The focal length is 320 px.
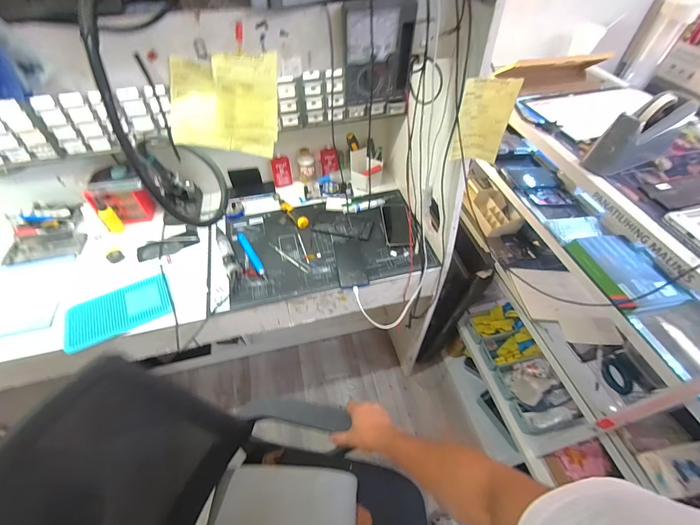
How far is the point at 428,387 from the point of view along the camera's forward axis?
53.82 inches

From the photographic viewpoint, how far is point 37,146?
717mm

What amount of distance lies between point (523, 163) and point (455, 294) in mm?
461

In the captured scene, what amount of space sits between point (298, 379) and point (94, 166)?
1.059m

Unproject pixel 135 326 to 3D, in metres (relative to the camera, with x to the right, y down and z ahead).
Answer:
(-0.491, 0.145, 0.734)

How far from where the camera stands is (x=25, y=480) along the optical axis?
39.5cm

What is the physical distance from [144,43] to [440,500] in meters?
0.795

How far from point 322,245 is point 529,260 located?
711mm

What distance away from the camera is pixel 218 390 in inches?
54.27

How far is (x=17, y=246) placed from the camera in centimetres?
85.3

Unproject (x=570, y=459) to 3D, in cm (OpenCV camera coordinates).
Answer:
(62.8, 56.2, 91.7)

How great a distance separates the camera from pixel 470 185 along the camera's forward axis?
3.807 ft

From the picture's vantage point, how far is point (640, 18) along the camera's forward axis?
0.900m

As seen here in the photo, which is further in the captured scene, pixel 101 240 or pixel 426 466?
pixel 101 240

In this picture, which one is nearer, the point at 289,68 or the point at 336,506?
the point at 289,68

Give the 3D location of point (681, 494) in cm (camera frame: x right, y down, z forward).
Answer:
(64.6, 45.3, 62.8)

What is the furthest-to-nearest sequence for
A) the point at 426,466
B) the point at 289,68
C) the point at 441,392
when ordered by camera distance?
the point at 441,392
the point at 289,68
the point at 426,466

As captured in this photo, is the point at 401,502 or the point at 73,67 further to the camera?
the point at 401,502

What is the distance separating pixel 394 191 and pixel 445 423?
2.999ft

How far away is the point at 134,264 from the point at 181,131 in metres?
0.439

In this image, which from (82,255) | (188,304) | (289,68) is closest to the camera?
(289,68)

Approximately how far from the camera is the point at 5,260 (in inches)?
32.36

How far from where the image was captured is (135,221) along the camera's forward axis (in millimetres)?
915
